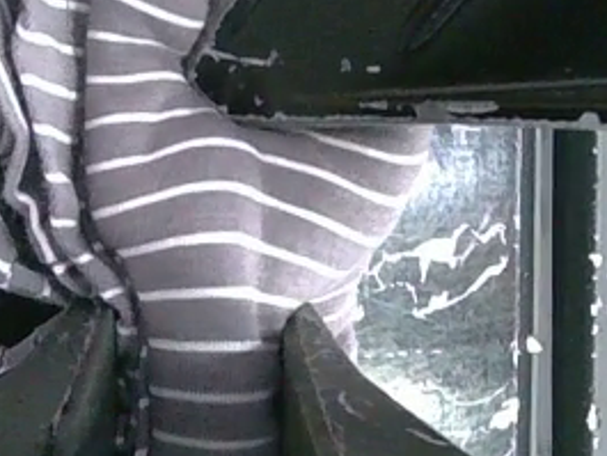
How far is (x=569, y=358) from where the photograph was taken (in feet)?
0.950

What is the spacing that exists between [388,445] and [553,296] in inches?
8.34

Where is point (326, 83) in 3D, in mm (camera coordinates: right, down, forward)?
(3, -19, 119)

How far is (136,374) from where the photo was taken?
0.425ft

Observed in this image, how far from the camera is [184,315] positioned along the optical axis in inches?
4.90

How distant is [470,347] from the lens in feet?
0.786

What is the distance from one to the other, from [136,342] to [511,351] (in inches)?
5.99

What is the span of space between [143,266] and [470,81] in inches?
2.01

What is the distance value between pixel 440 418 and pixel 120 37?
0.143 m

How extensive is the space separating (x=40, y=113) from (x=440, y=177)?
0.128 metres

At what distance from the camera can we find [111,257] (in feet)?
0.423

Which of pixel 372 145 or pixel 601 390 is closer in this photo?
pixel 372 145

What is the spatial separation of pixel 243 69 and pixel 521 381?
0.559 feet

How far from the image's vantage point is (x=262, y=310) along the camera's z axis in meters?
0.127

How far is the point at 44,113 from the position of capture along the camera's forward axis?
122 millimetres

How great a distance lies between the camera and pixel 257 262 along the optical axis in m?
0.127

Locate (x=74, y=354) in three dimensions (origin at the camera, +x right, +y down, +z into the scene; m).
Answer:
(-0.030, 0.016, 0.113)

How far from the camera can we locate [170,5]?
12.5 centimetres

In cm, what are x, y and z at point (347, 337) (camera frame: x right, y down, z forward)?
(0.7, 1.8, 14.5)
